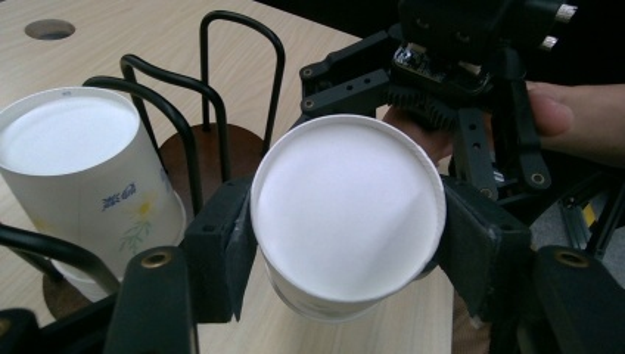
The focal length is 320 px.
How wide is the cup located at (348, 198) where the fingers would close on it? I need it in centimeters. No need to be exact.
5 cm
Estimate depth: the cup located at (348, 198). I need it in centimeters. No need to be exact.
9 cm
